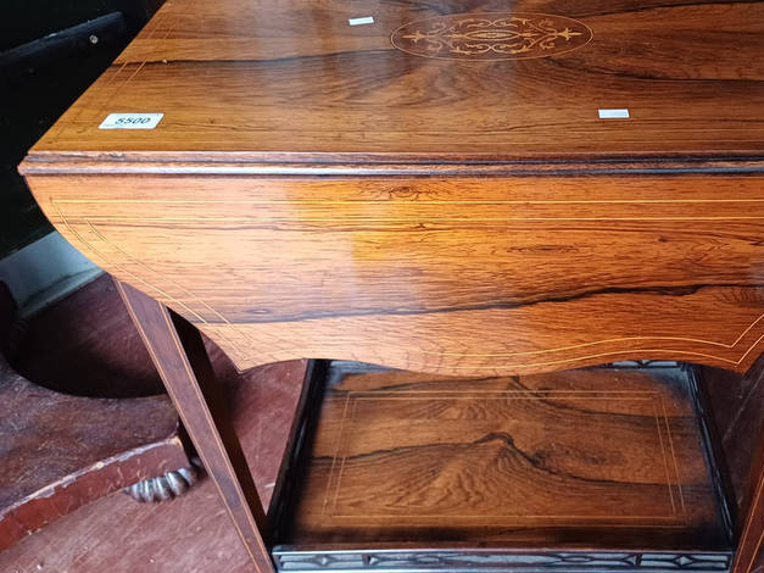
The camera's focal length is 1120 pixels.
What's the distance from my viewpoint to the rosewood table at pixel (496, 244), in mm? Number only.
729

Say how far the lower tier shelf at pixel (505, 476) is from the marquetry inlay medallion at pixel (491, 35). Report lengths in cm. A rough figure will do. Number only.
42

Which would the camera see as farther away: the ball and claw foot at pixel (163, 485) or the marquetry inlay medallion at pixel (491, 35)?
ball and claw foot

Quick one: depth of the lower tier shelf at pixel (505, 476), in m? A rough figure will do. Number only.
1.04

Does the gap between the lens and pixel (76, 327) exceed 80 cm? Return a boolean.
True

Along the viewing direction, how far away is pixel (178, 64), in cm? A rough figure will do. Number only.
80

